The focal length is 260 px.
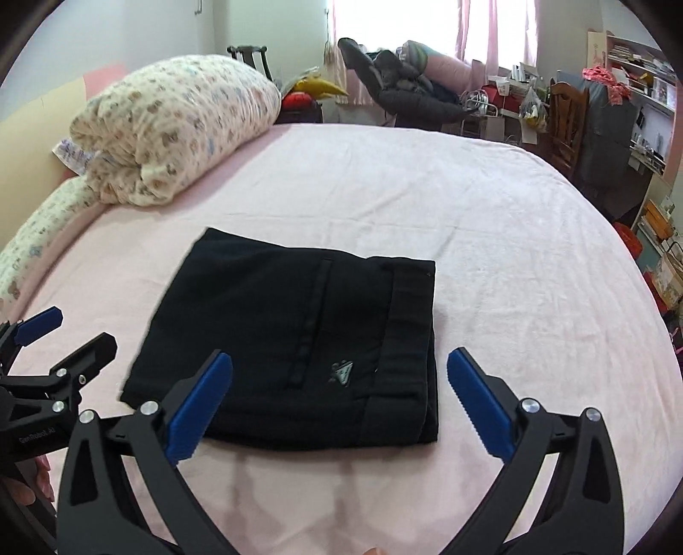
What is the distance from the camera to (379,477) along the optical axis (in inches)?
6.72

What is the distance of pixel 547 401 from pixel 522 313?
124mm

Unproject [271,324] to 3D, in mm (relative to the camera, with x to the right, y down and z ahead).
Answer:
(-64, 43, 237)

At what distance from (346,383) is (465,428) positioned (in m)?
0.123

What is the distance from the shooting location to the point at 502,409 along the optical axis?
0.065 m

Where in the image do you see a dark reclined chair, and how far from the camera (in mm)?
(401, 95), 1078 mm

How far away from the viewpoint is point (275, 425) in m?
0.166

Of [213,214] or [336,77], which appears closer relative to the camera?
[213,214]

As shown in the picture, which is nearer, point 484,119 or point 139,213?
point 139,213

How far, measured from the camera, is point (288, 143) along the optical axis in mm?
746

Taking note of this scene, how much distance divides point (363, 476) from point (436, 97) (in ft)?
5.061

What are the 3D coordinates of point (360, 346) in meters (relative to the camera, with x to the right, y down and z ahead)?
(0.018, 0.059, 0.224)

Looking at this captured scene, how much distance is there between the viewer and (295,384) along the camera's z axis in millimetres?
201

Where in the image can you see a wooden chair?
(568,124)

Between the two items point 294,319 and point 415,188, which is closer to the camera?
point 294,319

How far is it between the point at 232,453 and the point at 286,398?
8.5 cm

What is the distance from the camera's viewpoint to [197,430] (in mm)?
71

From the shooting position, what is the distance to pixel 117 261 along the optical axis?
376 mm

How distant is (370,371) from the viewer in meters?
0.206
